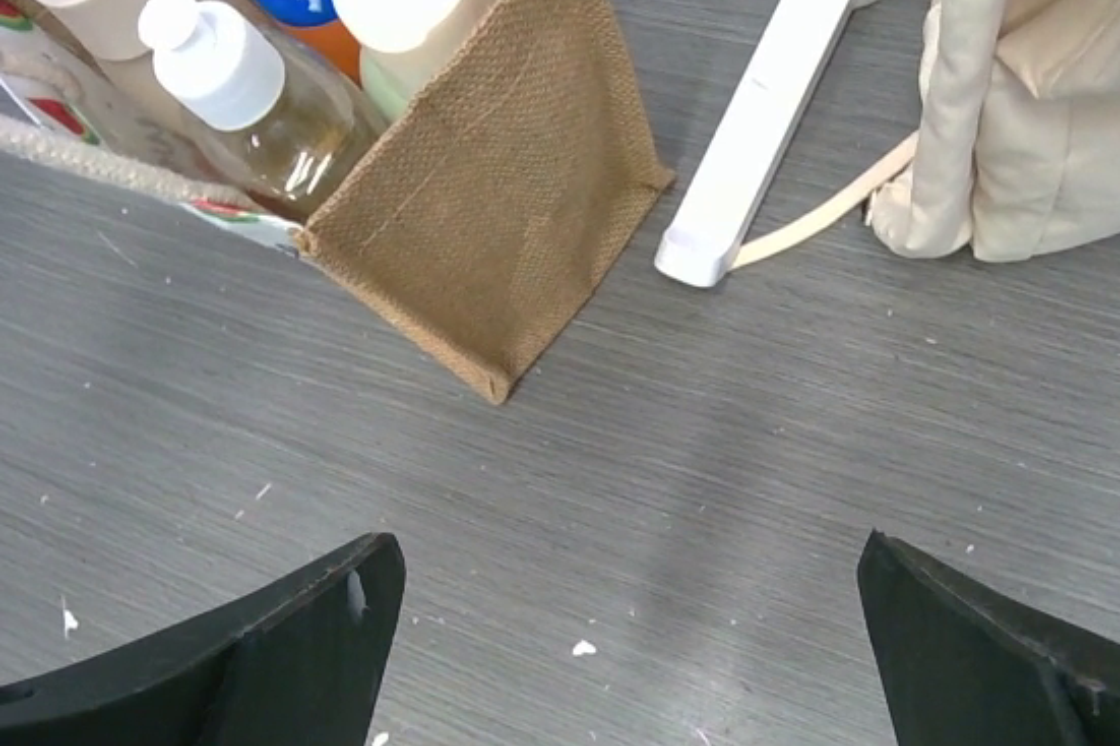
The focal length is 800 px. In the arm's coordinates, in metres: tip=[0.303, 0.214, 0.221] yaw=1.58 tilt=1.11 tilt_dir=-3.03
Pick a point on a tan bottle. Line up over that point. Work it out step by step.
Tan bottle: pixel (287, 129)
Spot straight below the gripper: (732, 601)
Offset right in the picture ≈ -0.116 m
Offset up in the picture ≈ 0.136 m
Picture right, in the arm's axes = (cos(yaw), sin(yaw)) = (cos(1.58), sin(1.58)) = (-0.009, 1.000)
Picture up, in the arm's axes = (-sin(yaw), cos(yaw)) = (-1.000, -0.009)
Move = offset right · picture right + offset up · picture up = -0.116 · (-0.009, 1.000) + 0.136 · (-1.000, -0.009) = (-0.135, -0.117) m
New position = tip + move = (0.303, 0.214) + (-0.135, -0.117) = (0.168, 0.097) m
Length of the move = √((-0.135)² + (-0.117)²) = 0.179 m
Already lined up (within 0.02 m)? 0.179 ≥ 0.02, so no
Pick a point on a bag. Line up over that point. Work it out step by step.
Bag: pixel (484, 216)
Spot straight below the gripper: (732, 601)
Offset right in the picture ≈ -0.078 m
Offset up in the picture ≈ 0.137 m
Picture right, in the arm's axes = (cos(yaw), sin(yaw)) = (cos(1.58), sin(1.58)) = (-0.009, 1.000)
Picture up, in the arm's axes = (-sin(yaw), cos(yaw)) = (-1.000, -0.009)
Move = offset right · picture right + offset up · picture up = -0.078 · (-0.009, 1.000) + 0.137 · (-1.000, -0.009) = (-0.136, -0.079) m
New position = tip + move = (0.303, 0.214) + (-0.136, -0.079) = (0.167, 0.135) m
Length of the move = √((-0.136)² + (-0.079)²) = 0.157 m
Already lined up (within 0.02 m)? 0.157 ≥ 0.02, so no
